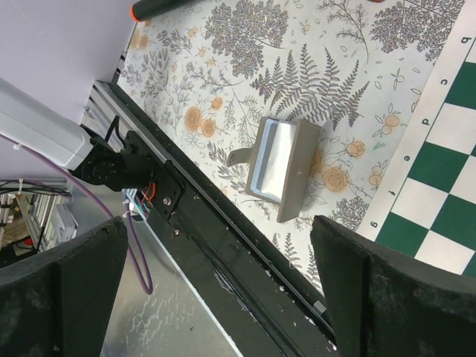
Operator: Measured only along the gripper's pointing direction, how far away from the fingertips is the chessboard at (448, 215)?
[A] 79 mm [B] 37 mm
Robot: A
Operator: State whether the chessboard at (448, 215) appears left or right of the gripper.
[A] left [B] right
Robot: B
